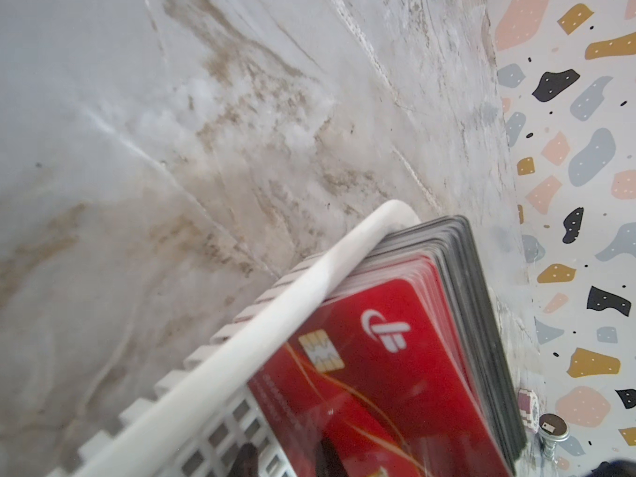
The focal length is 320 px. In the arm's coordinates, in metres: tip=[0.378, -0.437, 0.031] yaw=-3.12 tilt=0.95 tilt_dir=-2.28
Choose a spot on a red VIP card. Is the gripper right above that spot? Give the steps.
Red VIP card: at (378, 368)
Spot straight below the gripper: (265, 450)
Gap right in the picture ≈ -0.001 m
Gap up in the picture ≈ 0.026 m
Picture right, in the arm's axes = (cos(yaw), sin(yaw)) = (cos(-3.12), sin(-3.12)) = (-1.000, -0.022)
Picture up, in the arm's axes = (-sin(yaw), cos(yaw)) = (0.022, -1.000)
Move = gap right × picture right + gap up × picture up = -0.001 × (-1.000, -0.022) + 0.026 × (0.022, -1.000) = (0.002, -0.026) m
New position = tip + move = (0.378, -0.437) + (0.002, -0.026) = (0.380, -0.463) m
Distance to move = √(0.002² + (-0.026)²) = 0.026 m
Lined up (within 0.02 m)? 0.026 ≥ 0.02, so no
